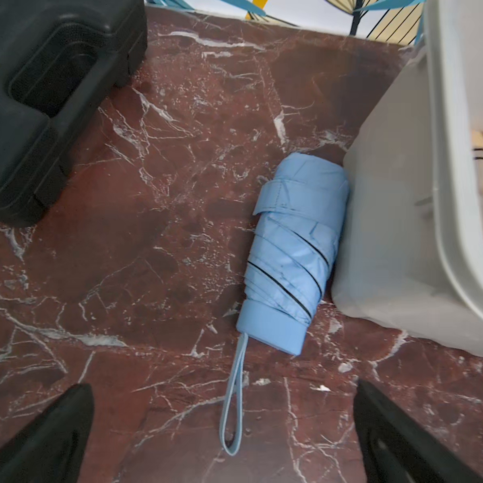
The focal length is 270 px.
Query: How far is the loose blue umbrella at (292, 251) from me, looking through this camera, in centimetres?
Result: The distance between the lens and the loose blue umbrella at (292, 251) is 21.7 cm.
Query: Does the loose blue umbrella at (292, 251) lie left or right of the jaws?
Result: From the hand's current position, the loose blue umbrella at (292, 251) is to the right.
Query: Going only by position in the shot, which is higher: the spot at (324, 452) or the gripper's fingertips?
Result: In the shot, the gripper's fingertips appear higher than the spot at (324, 452).
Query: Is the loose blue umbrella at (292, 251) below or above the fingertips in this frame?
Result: In the frame, the loose blue umbrella at (292, 251) is above the fingertips.
